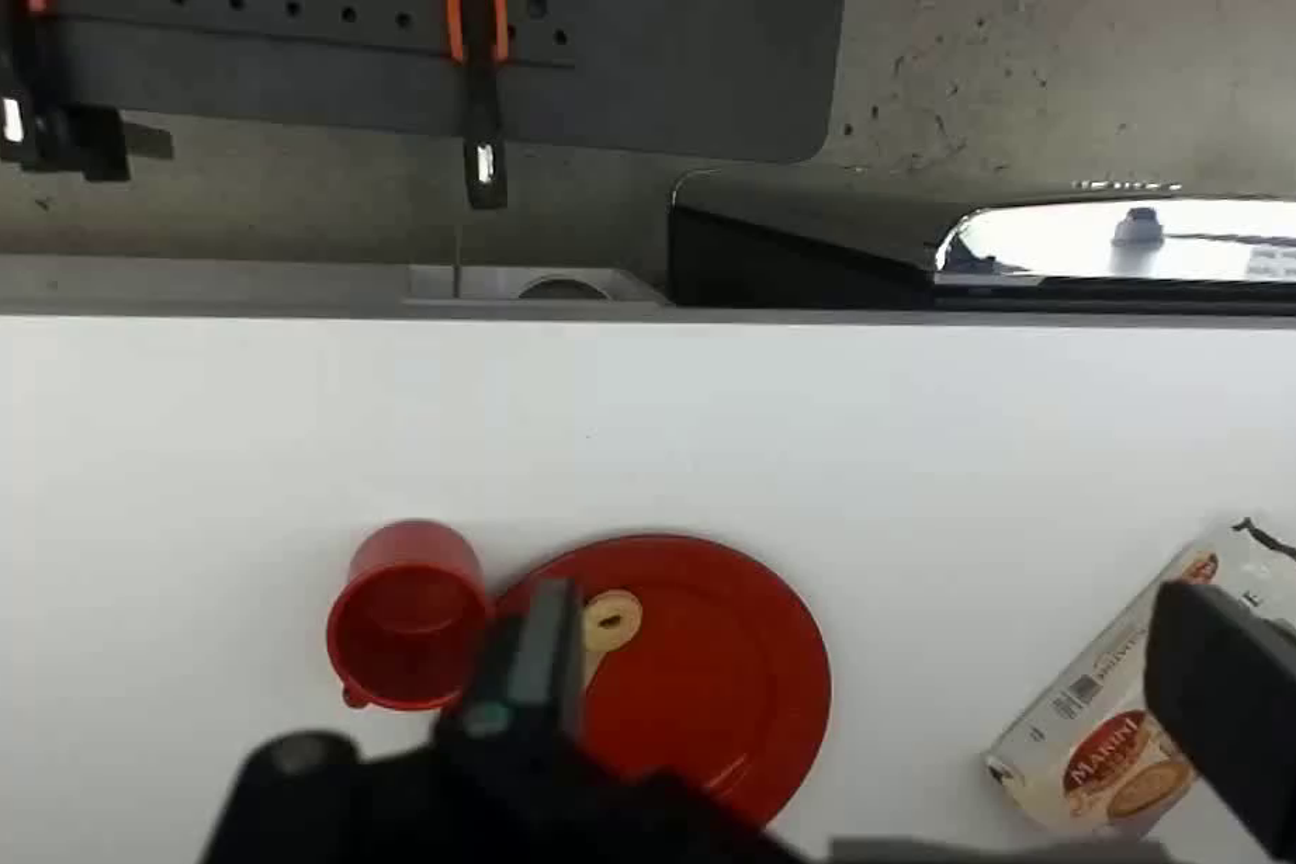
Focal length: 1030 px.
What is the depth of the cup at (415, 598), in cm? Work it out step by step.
Real span ≈ 10.8 cm
Edge pixels: (379, 704), (442, 524)
Span in the image = sqrt((442 - 379)^2 + (704 - 524)^2) = 191 px
Distance from the camera = focal length * real span / span in the image = 1030 * 10.8 / 191 = 58.2 cm
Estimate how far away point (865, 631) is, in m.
0.695
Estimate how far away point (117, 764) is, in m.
0.636
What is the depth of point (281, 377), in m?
0.584
